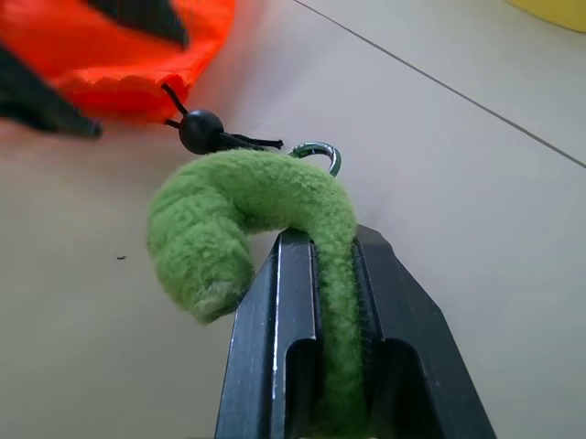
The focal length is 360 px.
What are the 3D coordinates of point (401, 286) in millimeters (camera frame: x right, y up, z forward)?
(20, -12, 65)

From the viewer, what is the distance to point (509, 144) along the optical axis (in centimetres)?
19.4

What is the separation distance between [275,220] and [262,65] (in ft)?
0.521

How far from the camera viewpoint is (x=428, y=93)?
213 mm

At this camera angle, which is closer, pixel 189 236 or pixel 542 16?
pixel 189 236

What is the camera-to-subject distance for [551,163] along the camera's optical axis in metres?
0.188

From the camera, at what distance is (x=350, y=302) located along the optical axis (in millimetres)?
66

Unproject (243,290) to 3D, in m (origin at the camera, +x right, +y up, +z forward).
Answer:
(-0.009, -0.014, 0.072)

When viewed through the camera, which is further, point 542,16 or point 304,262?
point 542,16

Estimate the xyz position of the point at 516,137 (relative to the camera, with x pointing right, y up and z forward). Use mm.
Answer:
(126, 45, 198)

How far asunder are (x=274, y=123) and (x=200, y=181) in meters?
0.108

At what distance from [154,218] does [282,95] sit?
0.139 meters

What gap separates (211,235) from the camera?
7.6 cm

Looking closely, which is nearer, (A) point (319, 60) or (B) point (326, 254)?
(B) point (326, 254)

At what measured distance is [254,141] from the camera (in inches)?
6.62

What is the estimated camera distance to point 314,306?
0.061 metres

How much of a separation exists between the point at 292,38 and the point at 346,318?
215 millimetres

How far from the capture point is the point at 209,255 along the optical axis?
73mm

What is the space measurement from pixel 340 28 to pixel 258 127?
0.367ft

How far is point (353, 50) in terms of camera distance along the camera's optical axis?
229 mm
